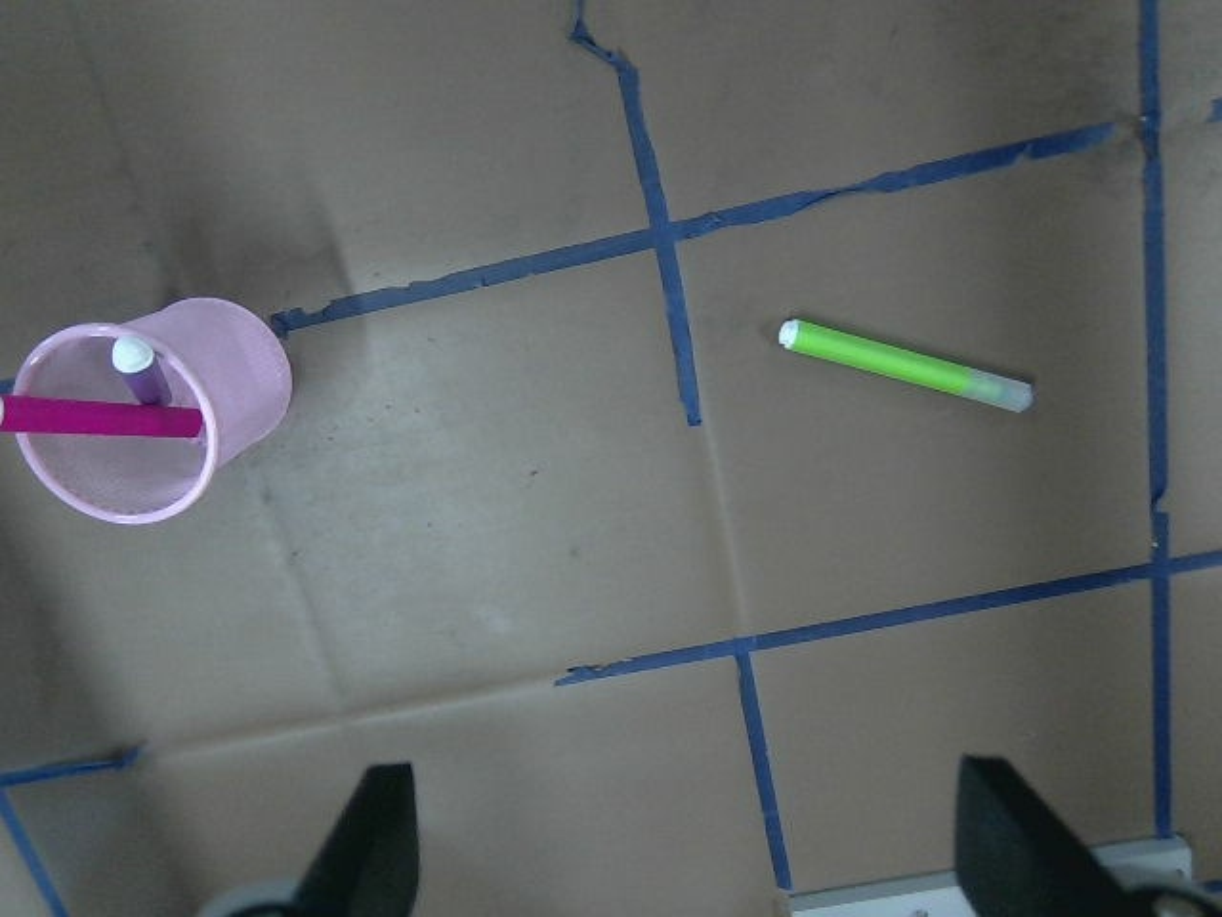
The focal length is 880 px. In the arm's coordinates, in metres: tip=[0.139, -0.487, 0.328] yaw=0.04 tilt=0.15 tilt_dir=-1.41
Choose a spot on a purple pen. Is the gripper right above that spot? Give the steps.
Purple pen: at (134, 358)
Spot straight below the gripper: (625, 420)
Error right in the picture ≈ -0.212 m
Error up in the picture ≈ 0.052 m
Picture right, in the arm's axes = (cos(yaw), sin(yaw)) = (cos(0.04), sin(0.04)) = (0.999, 0.040)
Picture up, in the arm's axes = (-sin(yaw), cos(yaw)) = (-0.040, 0.999)
Move = error right × picture right + error up × picture up = -0.212 × (0.999, 0.040) + 0.052 × (-0.040, 0.999) = (-0.214, 0.043) m
New position = tip + move = (0.139, -0.487) + (-0.214, 0.043) = (-0.075, -0.444) m
Length of the move = √((-0.214)² + 0.043²) = 0.218 m
Lined up (within 0.02 m)? 0.218 ≥ 0.02, so no
